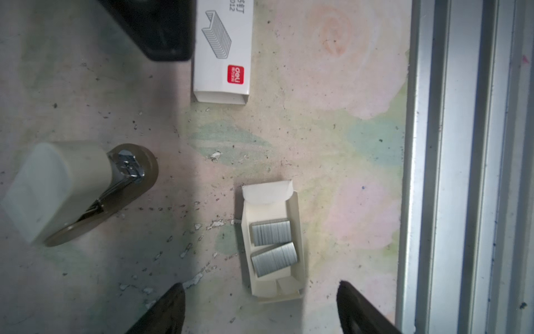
- Which direction, right or left, do you sweep the stapler to get it farther from the gripper, as the camera sees it?
A: left
B: right
- A: left
- Which statement about distance from the camera is true: the staples is nearer or the stapler is nearer?
A: the stapler is nearer
B: the staples is nearer
- A: the stapler is nearer
- Which way, right or left in the camera's view, would the stapler move if kicked on the side turned away from the staples?
A: left
B: right
- B: right
